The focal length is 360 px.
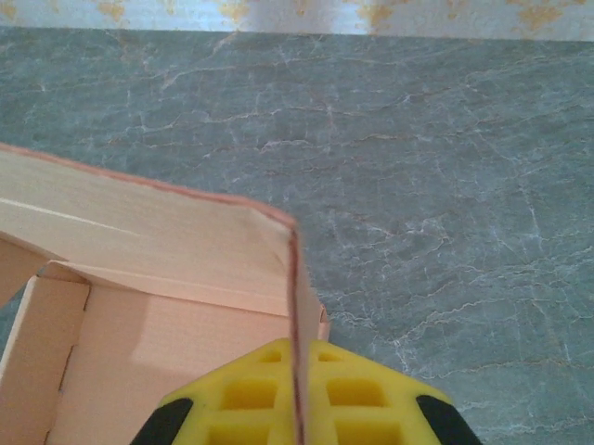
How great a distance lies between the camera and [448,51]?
339 millimetres

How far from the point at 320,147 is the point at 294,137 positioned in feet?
0.08

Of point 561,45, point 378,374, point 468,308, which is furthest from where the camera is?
point 561,45

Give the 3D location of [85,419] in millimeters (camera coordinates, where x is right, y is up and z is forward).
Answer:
(-114, -107, 191)

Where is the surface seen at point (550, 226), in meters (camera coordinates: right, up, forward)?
(0.168, -0.005, 0.242)

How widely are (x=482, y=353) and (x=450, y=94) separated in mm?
214

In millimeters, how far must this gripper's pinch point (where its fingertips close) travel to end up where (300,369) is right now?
22

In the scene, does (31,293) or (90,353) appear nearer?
(31,293)

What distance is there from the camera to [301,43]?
1.204 ft

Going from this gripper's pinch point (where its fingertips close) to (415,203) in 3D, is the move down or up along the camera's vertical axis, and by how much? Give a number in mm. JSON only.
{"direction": "up", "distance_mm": 47}

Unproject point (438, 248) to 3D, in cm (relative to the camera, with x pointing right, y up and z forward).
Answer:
(9.2, -2.0, 24.2)

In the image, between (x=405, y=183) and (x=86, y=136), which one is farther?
(x=86, y=136)

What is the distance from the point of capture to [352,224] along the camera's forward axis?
25.8cm

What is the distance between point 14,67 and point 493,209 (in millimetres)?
500

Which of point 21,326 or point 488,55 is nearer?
point 21,326

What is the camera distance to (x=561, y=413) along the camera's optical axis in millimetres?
190

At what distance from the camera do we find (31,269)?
0.498ft

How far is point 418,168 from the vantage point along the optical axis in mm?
276

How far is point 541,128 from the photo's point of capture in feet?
0.93

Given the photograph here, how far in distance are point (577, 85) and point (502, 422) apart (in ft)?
0.91

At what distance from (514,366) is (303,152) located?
0.20m

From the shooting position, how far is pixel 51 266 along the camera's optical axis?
0.17m

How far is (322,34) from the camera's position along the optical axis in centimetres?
37.1

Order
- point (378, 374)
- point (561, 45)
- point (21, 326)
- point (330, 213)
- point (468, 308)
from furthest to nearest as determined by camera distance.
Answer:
point (561, 45)
point (330, 213)
point (468, 308)
point (21, 326)
point (378, 374)

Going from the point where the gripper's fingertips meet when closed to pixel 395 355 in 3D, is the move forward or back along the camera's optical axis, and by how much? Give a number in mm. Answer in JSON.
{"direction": "forward", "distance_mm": 119}

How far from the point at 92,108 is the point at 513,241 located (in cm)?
38.2

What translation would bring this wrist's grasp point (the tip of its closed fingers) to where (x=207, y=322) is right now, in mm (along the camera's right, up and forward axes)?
(-55, -25, 117)
